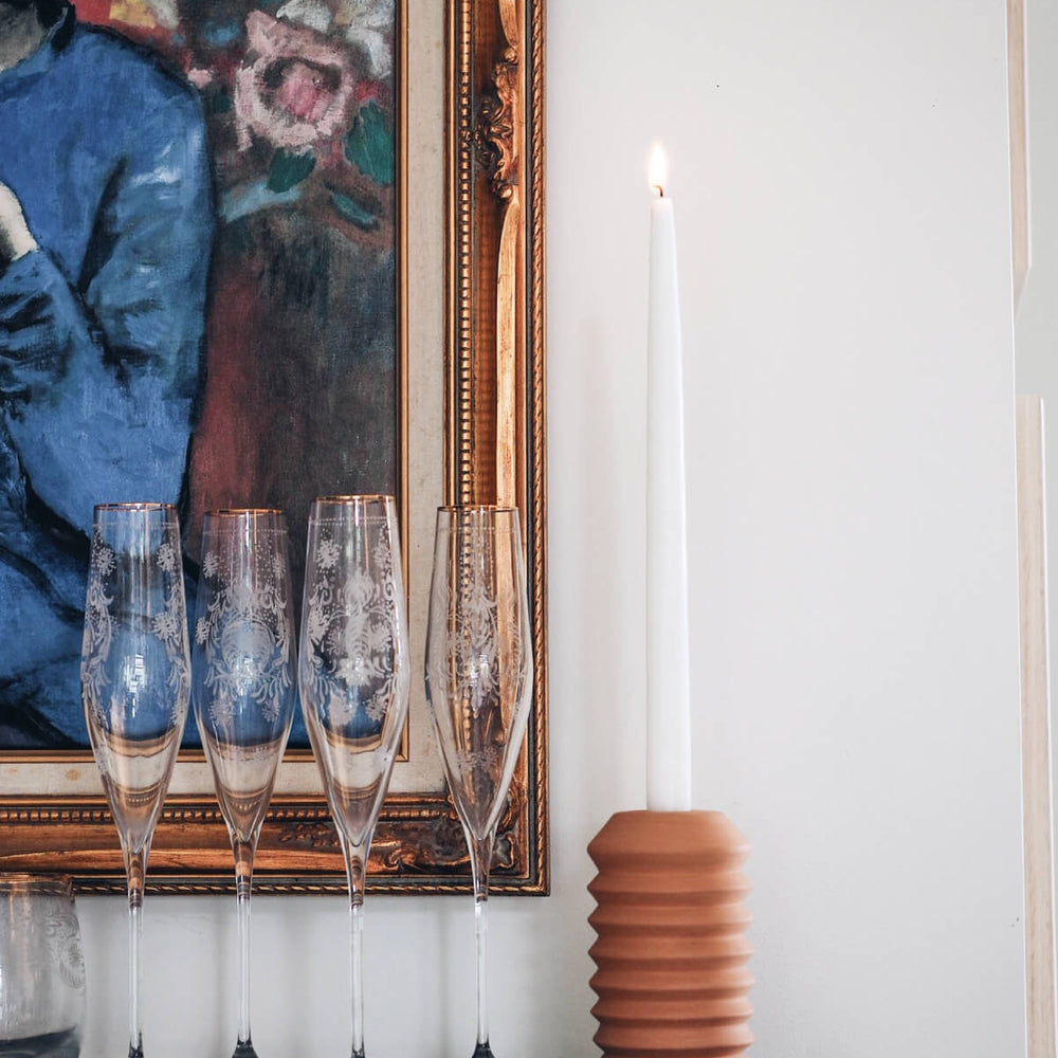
- Decide: the glass stem seen at column 480, row 924 or the tall white taper candle seen at column 668, row 529, larger in actual size. Tell me briefly.
- The tall white taper candle, at its longest.
- What would you say the width of the glass stem seen at column 480, row 924 is? Give it in inches. Tell me briefly.
- About 0.2 inches, judging by the image.
